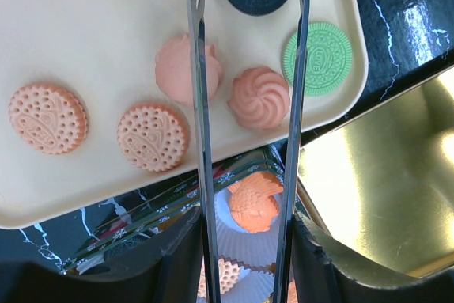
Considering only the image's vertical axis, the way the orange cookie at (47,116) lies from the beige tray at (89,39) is down.
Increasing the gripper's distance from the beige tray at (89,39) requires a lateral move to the right.
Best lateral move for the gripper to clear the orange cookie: right.
